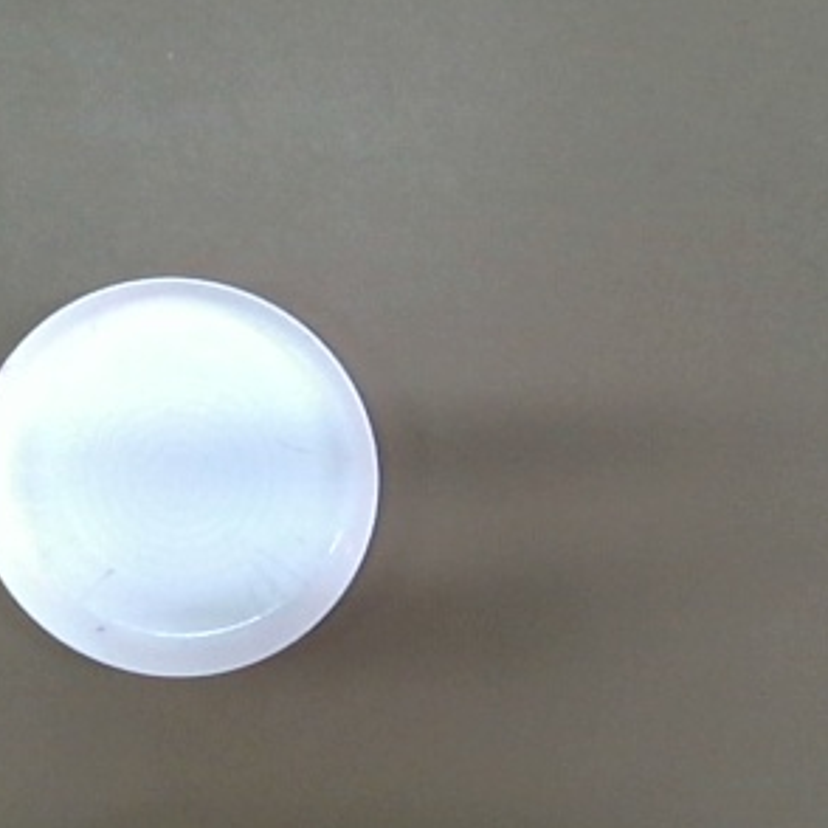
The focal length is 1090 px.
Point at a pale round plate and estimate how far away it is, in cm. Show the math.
Position in the image: (173, 452)
Opposite edges: (176, 280), (176, 674)
Size in the image = 674 - 280 = 394 px
Actual size ~ 18.4 cm
Distance = focal length * actual size / size in the image = 1090 * 18.4 / 394 = 50.9 cm
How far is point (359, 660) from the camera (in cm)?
53.2
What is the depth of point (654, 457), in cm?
51.9
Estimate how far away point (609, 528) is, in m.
0.524
